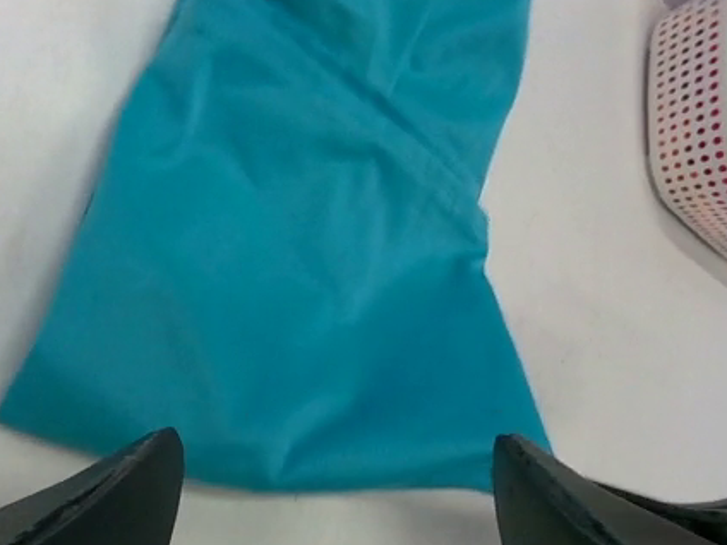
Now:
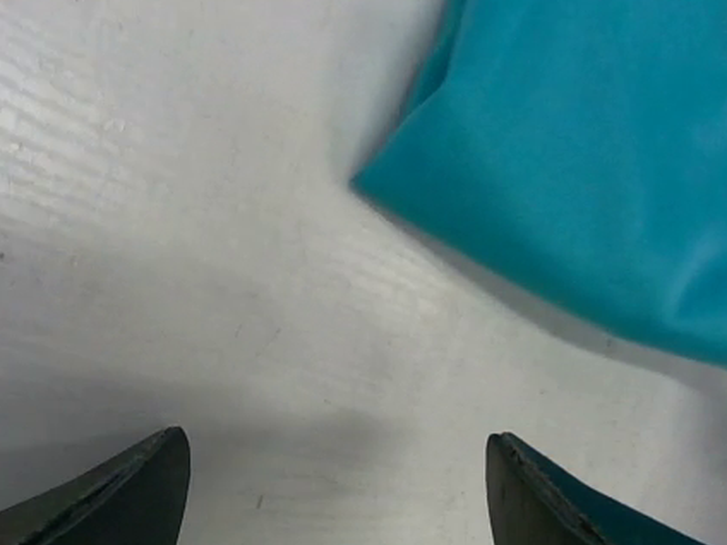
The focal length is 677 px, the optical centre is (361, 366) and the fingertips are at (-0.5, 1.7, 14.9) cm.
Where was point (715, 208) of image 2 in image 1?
[320, 382]
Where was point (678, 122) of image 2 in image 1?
[272, 332]
